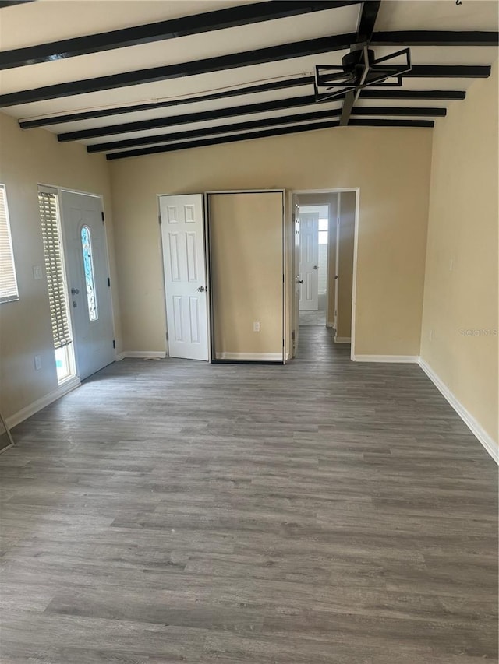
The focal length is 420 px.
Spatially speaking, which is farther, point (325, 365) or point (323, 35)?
point (325, 365)

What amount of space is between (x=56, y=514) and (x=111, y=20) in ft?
9.38

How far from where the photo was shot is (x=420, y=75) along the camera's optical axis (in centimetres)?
323

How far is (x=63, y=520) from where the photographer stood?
2.43 metres

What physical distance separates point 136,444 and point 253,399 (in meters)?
1.29

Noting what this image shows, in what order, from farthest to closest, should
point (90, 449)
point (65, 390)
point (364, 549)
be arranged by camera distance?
point (65, 390), point (90, 449), point (364, 549)

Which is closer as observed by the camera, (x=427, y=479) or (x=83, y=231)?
(x=427, y=479)

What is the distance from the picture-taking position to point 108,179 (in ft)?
17.5

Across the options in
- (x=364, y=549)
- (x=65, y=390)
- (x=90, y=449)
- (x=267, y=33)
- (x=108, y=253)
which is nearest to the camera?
(x=364, y=549)

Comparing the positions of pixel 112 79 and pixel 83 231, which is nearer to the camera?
pixel 112 79

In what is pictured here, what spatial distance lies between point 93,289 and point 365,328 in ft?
11.2

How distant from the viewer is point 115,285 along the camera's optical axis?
18.2 ft

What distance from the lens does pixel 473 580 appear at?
75.9 inches

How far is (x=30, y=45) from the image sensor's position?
8.17ft

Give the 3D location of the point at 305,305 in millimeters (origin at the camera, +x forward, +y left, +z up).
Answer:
(9547, -1281, 609)

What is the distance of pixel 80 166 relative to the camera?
15.5ft

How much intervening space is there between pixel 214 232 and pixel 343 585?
166 inches

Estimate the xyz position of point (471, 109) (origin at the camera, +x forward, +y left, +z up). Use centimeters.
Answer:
(359, -192, 193)

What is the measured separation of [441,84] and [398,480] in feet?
10.9

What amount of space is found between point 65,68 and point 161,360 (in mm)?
3500

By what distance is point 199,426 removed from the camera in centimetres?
359

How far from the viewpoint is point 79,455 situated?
10.4 feet

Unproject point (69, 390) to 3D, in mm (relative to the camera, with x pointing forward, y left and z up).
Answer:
(4504, 1957, -634)
